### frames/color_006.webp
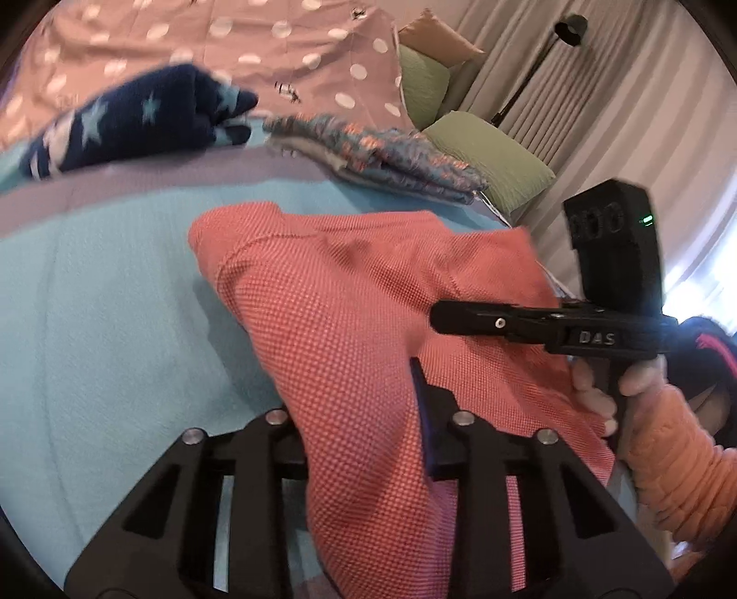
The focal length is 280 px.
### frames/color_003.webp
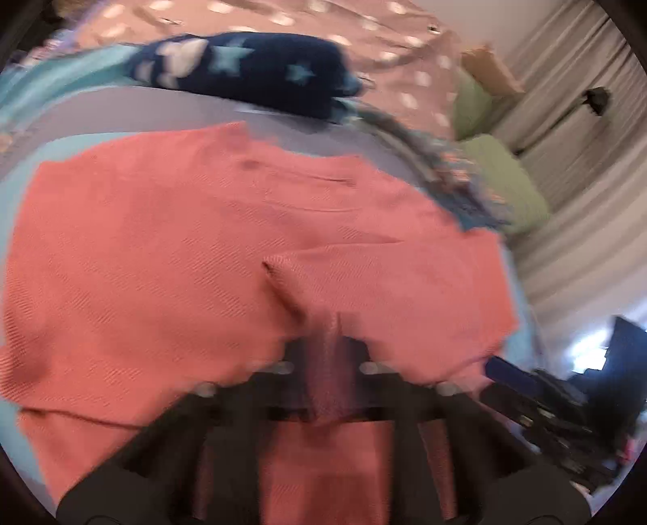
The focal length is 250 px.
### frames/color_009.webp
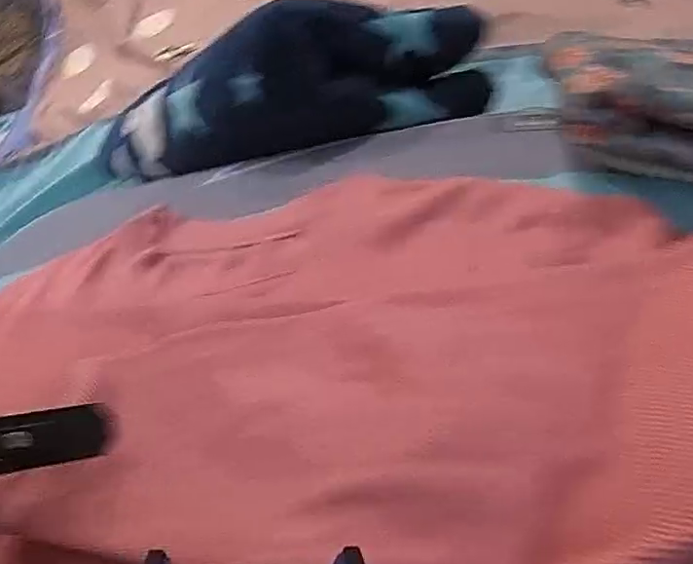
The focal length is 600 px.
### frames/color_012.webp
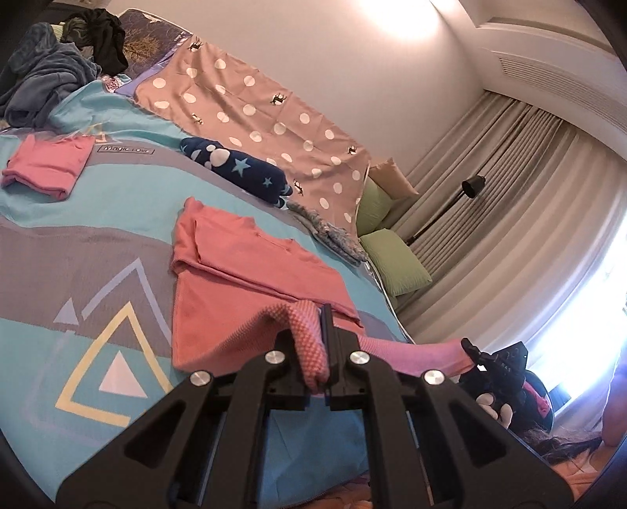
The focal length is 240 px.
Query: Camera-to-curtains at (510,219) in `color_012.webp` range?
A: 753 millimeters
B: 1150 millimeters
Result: B: 1150 millimeters
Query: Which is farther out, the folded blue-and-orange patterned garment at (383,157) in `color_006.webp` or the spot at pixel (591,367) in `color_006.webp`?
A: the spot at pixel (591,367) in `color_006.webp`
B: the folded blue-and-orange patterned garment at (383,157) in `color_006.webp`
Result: B: the folded blue-and-orange patterned garment at (383,157) in `color_006.webp`
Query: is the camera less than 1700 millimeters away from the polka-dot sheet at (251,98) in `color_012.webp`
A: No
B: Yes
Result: B: Yes
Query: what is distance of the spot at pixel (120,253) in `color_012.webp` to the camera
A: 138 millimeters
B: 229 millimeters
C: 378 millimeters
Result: B: 229 millimeters
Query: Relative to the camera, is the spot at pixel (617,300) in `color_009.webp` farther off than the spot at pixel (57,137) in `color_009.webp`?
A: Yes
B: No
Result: B: No
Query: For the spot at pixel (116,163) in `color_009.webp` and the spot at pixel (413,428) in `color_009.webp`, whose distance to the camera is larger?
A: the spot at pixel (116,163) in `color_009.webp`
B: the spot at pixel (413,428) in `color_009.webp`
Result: A: the spot at pixel (116,163) in `color_009.webp`
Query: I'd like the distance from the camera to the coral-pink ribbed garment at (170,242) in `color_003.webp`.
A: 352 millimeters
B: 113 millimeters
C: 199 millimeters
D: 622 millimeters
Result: B: 113 millimeters
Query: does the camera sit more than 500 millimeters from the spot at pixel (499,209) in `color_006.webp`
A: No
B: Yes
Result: B: Yes
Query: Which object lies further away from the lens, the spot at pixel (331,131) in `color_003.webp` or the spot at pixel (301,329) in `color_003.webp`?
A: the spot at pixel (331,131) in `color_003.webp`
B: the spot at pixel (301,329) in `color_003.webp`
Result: A: the spot at pixel (331,131) in `color_003.webp`
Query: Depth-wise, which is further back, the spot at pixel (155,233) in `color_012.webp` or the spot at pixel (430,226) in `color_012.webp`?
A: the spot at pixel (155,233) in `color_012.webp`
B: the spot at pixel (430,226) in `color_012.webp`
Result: B: the spot at pixel (430,226) in `color_012.webp`
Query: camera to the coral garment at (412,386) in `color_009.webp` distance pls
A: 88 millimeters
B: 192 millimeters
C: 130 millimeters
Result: B: 192 millimeters
